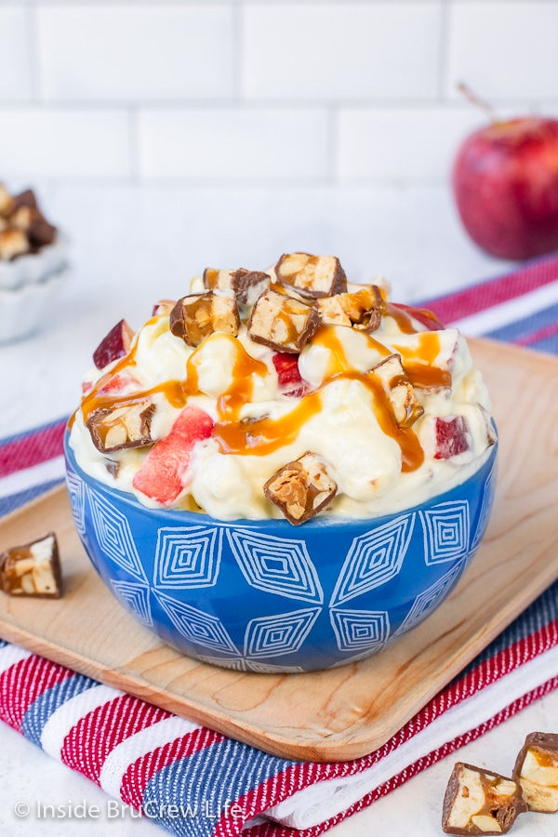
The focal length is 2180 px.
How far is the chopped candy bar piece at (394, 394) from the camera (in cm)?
92.2
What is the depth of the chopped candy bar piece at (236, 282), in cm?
102.5
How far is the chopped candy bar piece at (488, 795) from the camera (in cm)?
87.7
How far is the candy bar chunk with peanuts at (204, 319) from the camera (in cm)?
97.4
